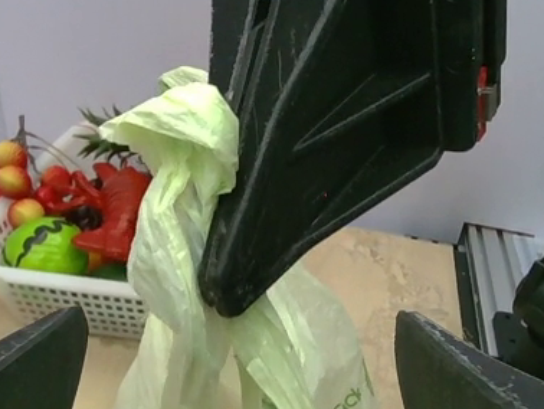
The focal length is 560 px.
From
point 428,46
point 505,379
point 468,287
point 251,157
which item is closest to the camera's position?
point 505,379

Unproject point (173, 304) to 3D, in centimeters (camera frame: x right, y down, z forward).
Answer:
(-2.1, 2.1, 11.9)

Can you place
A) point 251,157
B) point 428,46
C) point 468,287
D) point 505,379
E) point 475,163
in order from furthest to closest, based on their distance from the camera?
point 475,163
point 468,287
point 428,46
point 251,157
point 505,379

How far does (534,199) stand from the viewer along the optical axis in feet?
2.58

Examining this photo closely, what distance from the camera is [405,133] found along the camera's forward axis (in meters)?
0.16

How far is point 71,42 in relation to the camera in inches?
32.03

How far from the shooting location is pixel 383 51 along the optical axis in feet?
0.48

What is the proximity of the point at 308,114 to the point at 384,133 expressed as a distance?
0.124ft

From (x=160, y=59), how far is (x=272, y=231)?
72.5 centimetres

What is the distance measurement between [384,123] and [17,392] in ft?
0.36

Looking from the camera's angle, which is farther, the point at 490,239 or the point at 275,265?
the point at 490,239

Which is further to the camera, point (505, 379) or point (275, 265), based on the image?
point (275, 265)

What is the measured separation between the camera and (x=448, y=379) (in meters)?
0.10

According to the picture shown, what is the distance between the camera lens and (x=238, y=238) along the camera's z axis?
4.57 inches

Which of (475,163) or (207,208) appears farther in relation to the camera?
(475,163)

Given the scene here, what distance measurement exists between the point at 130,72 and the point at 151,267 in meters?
0.75

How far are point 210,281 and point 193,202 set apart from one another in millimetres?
18

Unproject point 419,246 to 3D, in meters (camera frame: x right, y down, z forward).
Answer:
(0.205, 0.060, 0.779)

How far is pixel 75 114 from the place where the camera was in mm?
871

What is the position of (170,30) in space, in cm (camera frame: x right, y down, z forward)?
(-13.8, -23.6, 77.5)

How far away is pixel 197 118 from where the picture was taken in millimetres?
118

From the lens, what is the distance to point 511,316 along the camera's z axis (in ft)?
2.11

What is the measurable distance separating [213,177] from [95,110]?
794 mm
